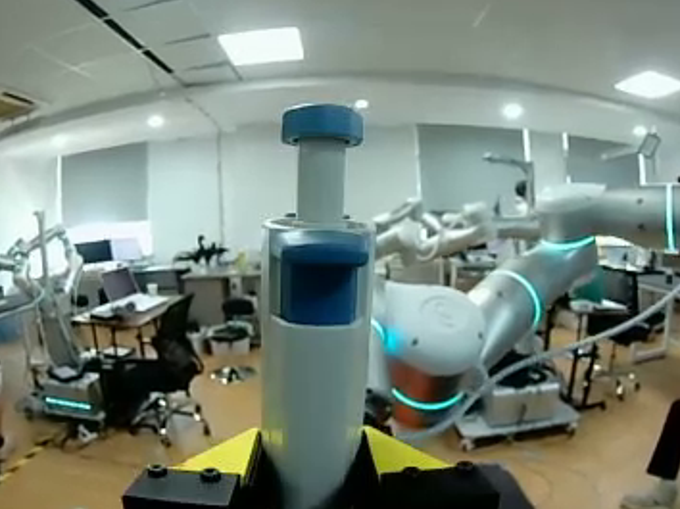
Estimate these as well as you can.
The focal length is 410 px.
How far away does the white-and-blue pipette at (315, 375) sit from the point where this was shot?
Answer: 8.5 cm
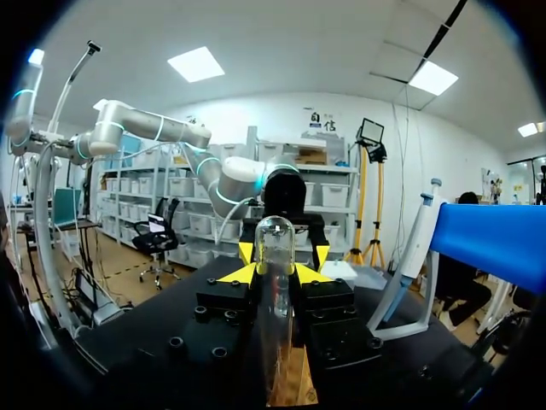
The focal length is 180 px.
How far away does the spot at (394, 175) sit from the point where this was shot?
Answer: 211.6 cm
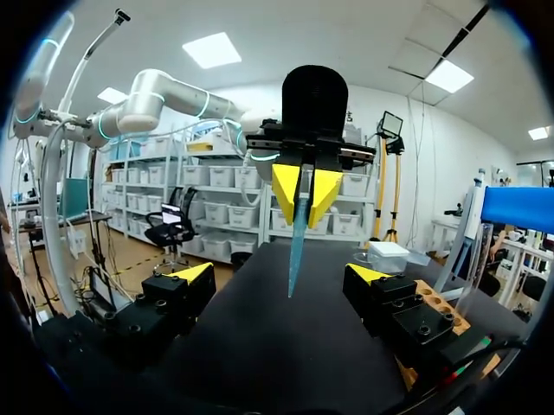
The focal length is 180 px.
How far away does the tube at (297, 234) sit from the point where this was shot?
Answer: 11.1 cm
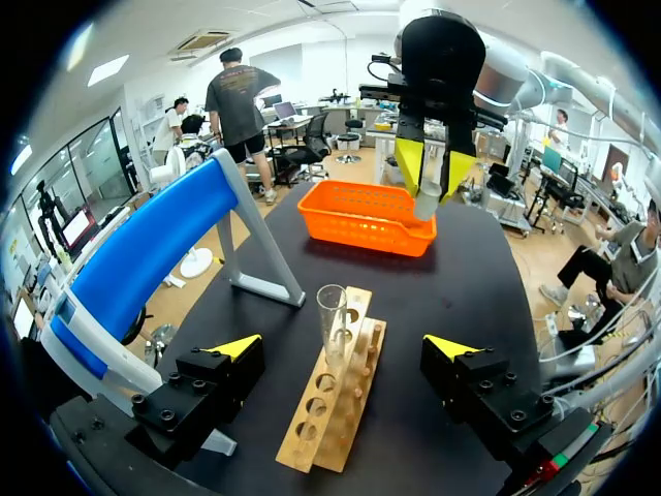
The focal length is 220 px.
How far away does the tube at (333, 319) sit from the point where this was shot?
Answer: 15.8 cm
